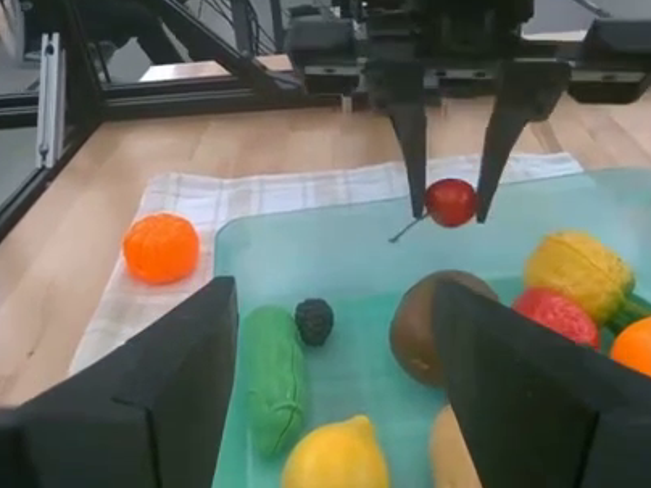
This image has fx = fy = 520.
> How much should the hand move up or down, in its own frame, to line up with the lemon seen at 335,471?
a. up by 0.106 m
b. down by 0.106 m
b
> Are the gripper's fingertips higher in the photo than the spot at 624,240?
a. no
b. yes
a
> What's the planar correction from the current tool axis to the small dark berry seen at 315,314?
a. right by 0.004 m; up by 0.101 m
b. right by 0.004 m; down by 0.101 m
b
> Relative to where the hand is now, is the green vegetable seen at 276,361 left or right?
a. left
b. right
a
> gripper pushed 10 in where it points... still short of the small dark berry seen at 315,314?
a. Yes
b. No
b
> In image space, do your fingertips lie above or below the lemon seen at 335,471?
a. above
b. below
a
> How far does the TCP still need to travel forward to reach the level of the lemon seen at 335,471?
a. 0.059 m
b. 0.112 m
a
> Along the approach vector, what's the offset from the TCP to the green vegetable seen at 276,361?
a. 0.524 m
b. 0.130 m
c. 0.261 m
b
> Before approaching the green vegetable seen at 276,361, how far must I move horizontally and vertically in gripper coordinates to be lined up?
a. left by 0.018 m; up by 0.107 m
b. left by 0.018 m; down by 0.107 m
b
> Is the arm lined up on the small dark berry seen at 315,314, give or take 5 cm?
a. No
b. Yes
a
